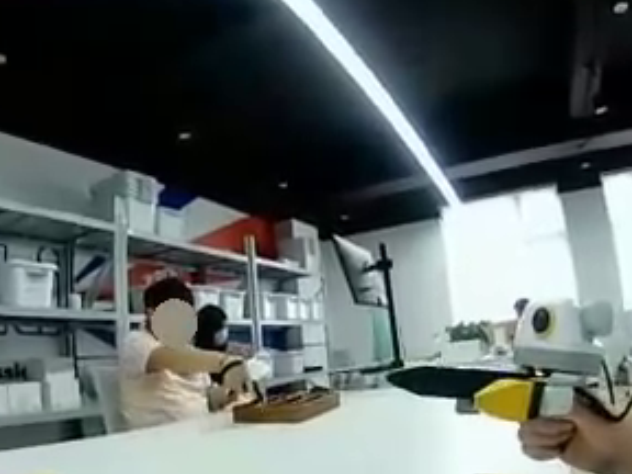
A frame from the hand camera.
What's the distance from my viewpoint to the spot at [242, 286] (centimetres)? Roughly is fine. 465 cm
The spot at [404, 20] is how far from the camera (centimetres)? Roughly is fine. 313 cm
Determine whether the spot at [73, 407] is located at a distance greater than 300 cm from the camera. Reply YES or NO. NO
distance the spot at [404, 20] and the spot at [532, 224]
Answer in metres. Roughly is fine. 4.06 m
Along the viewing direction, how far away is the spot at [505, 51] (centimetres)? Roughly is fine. 356 cm
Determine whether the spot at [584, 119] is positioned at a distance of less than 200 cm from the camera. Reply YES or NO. NO
